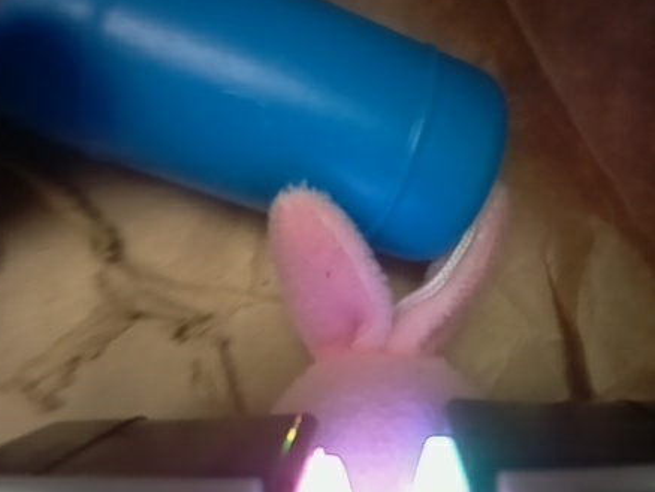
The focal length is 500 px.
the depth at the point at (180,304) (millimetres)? 89 mm
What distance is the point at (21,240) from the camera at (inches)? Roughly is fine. 3 in
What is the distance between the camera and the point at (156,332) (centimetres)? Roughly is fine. 9 cm
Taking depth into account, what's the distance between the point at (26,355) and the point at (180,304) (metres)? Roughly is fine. 0.03 m
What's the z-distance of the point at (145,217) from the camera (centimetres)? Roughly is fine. 9 cm
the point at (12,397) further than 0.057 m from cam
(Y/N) Y
